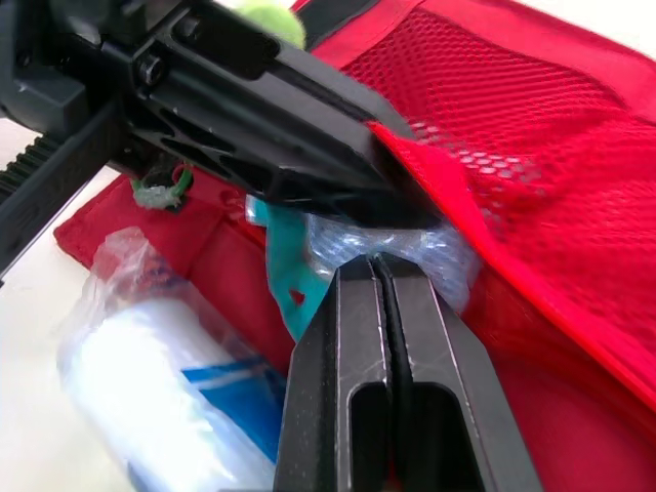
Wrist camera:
What's the camera depth reading for the spot at (148, 139)? No need to be exact.
0.10 m from the camera.
I wonder if the spot at (304, 105) is further away from the camera than the spot at (305, 301).
no
Estimate how far the spot at (236, 77) lies from the spot at (148, 139) in the physical scene. No need to be exact.
Around 0.03 m, point to point.
Compute the depth of the spot at (201, 437) in camera coordinates. No need to be exact.
It's 0.09 m away.
What's the distance to the spot at (567, 196) from the camera position? No need to be exact.
Roughly 0.11 m.
Which one's further back, the spot at (236, 77) or the spot at (385, 354)?
The spot at (236, 77) is more distant.
